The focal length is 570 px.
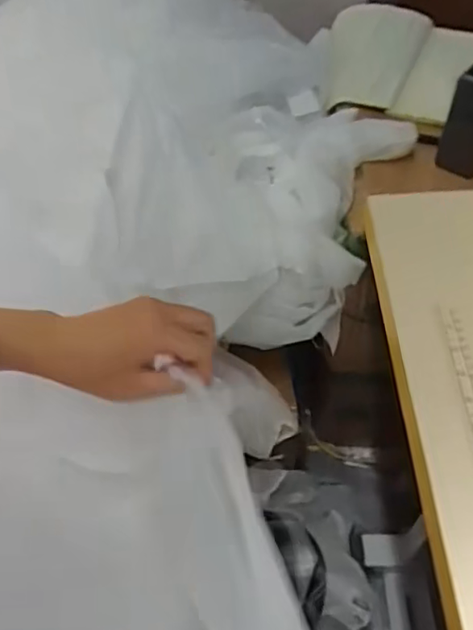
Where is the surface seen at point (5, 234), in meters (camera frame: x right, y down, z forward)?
(-0.334, -0.116, 0.814)

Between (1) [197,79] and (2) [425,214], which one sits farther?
(1) [197,79]

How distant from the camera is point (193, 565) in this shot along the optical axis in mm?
394

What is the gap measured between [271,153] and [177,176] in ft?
0.435

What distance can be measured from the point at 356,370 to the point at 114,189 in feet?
1.638

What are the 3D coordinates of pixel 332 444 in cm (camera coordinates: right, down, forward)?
(21.0, 28.5, 125.7)

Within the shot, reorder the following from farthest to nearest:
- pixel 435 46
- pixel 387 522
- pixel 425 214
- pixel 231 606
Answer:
pixel 387 522
pixel 435 46
pixel 425 214
pixel 231 606

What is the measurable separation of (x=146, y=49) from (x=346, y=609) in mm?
907

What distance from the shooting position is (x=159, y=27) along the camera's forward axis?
0.846 m

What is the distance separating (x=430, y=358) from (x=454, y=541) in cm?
24.5

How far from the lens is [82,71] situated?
84.2 centimetres

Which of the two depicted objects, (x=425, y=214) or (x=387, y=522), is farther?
(x=387, y=522)

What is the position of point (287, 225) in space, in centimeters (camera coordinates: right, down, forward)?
(6.9, -12.1, 76.8)

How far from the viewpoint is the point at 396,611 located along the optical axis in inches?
40.31

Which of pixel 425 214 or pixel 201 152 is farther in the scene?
pixel 201 152

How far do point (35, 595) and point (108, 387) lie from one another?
156 millimetres

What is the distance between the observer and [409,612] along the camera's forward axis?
1012 millimetres

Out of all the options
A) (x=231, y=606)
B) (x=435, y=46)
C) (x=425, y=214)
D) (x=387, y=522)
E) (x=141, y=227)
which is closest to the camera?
(x=231, y=606)

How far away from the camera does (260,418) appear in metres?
0.908

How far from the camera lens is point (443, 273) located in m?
0.655

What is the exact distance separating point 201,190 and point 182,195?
0.091 ft

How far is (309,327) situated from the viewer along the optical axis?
84.0 centimetres

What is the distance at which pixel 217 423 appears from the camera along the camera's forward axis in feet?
1.266
